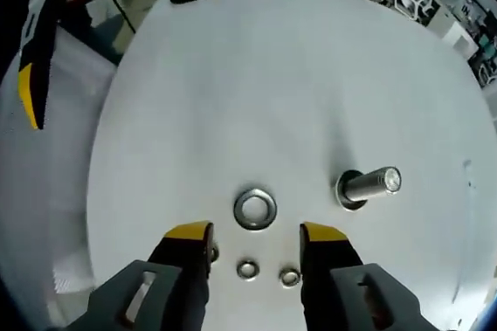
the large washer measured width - 36 mm
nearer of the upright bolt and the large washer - The upright bolt
